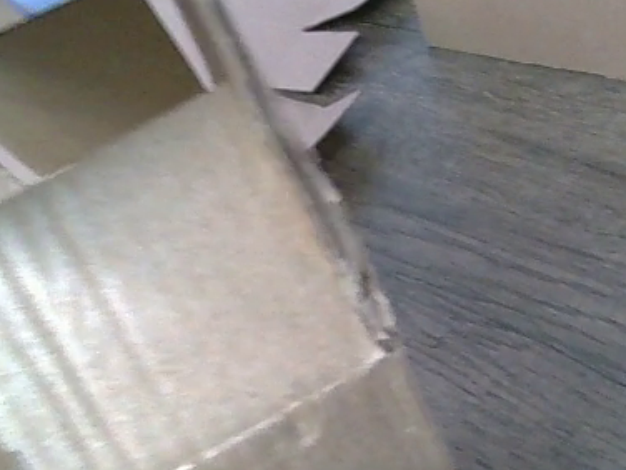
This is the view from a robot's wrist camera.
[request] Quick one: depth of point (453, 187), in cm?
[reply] 34.8 cm
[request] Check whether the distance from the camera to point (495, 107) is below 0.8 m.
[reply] yes
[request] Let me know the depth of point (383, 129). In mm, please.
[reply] 398 mm
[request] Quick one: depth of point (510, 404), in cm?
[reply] 26.3 cm
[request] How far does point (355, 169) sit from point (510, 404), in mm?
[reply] 173 mm
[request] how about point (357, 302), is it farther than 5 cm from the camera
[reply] yes
